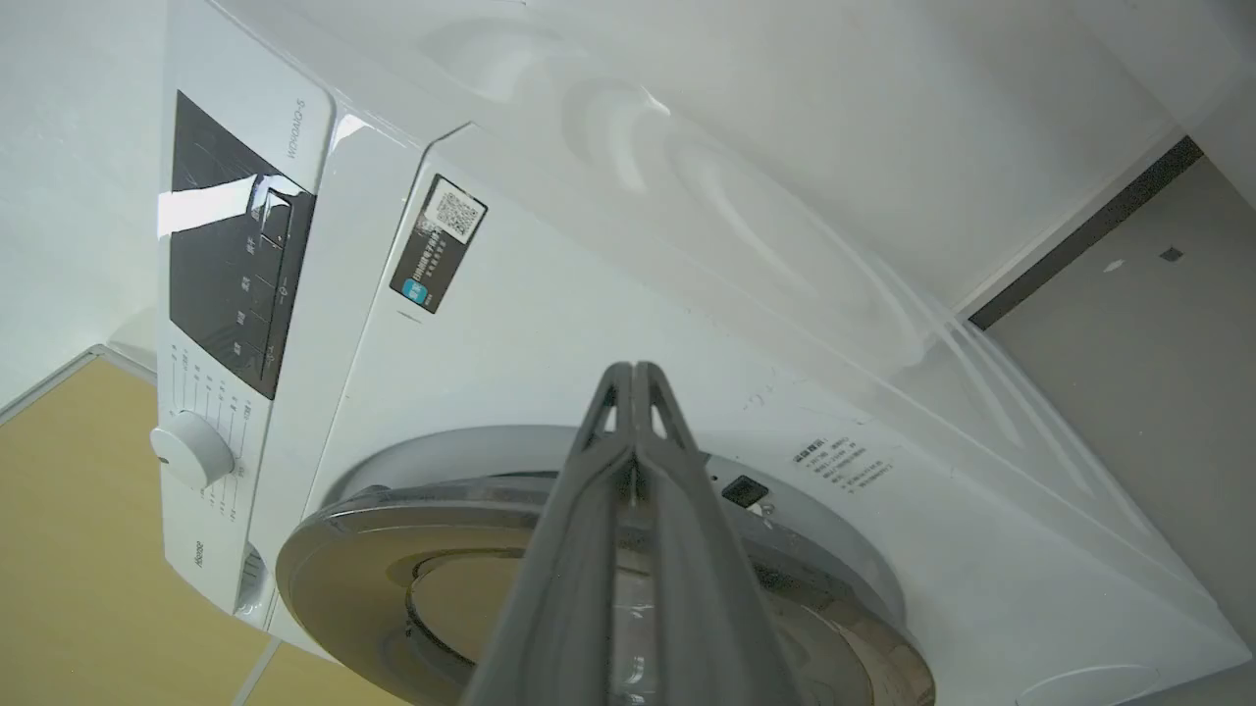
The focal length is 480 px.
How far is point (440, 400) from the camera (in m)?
0.273
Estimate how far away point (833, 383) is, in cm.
24.2
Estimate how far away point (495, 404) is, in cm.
26.8
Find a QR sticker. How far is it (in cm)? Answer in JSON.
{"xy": [438, 243], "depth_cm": 21.7}
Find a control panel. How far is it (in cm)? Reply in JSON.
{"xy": [236, 265], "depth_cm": 24.9}
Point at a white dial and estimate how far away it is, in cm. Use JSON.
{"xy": [190, 450], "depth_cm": 32.1}
